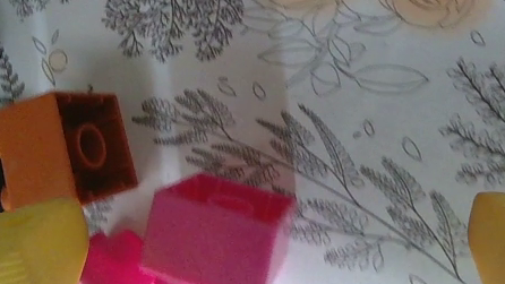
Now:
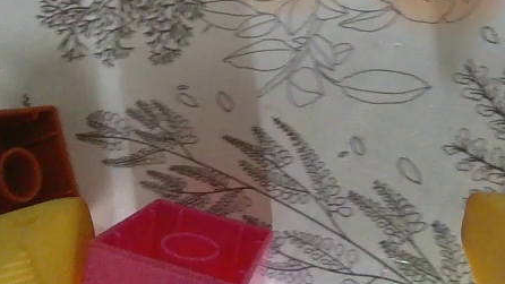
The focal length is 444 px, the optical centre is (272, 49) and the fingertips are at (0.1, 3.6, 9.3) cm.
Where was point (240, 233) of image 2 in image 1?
[269, 199]
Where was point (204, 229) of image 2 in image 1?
[239, 194]
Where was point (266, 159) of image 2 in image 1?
[292, 138]
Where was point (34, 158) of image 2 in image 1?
[101, 135]
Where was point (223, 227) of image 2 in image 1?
[255, 195]
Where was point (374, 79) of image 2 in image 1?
[382, 73]
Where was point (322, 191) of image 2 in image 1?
[338, 165]
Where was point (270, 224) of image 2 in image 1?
[294, 193]
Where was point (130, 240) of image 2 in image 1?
[184, 194]
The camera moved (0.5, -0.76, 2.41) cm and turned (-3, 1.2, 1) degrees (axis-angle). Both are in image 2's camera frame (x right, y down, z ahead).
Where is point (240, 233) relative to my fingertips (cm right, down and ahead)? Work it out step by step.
Same point in image 1: (269, 199)
Lens distortion: small
Corrected for the turn = (269, 199) rotated by (3, -1.2, -1) degrees = (262, 174)
Shift in y = 174 - 233 = -59 px
Pixels from centre = 174 - 49 = 125 px
Depth = (focal length * move down - pixels from centre * move ahead) / shift = (444 * (-0.76) - 125 * 2.41) / (-59) = (-337.44 - 301.25) / (-59) = -638.69 / (-59) = 10.8 cm
Right of the camera = (x - centre x) * depth / focal length = (240 - 272) * 10.8 / 444 = -0.8 cm
Down from the camera = (y - centre y) * depth / focal length = (233 - 49) * 10.8 / 444 = 4.5 cm
From the fingertips = (right, down, depth) - fingertips = (-0.8, 4.5, 10.8) - (0.1, 3.6, 9.3) = (-0.9, 0.9, 1.5) cm
If I closed now, would that point be between the fingertips? maybe
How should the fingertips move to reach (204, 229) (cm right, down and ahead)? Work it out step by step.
Same point in image 1: (239, 194)
Lens distortion: small
Corrected for the turn = (239, 194) rotated by (3, -1.2, -1) degrees = (233, 170)
Shift in y = 170 - 229 = -59 px
Pixels from centre = 170 - 49 = 121 px
Depth = (focal length * move down - pixels from centre * move ahead) / shift = (444 * (-0.76) - 121 * 2.41) / (-59) = (-337.44 - 291.61) / (-59) = -629.05 / (-59) = 10.7 cm
Right of the camera = (x - centre x) * depth / focal length = (204 - 272) * 10.7 / 444 = -1.6 cm
Down from the camera = (y - centre y) * depth / focal length = (229 - 49) * 10.7 / 444 = 4.3 cm
From the fingertips = (right, down, depth) - fingertips = (-1.6, 4.3, 10.7) - (0.1, 3.6, 9.3) = (-1.7, 0.7, 1.4) cm
If I closed now, would that point be between the fingertips? maybe
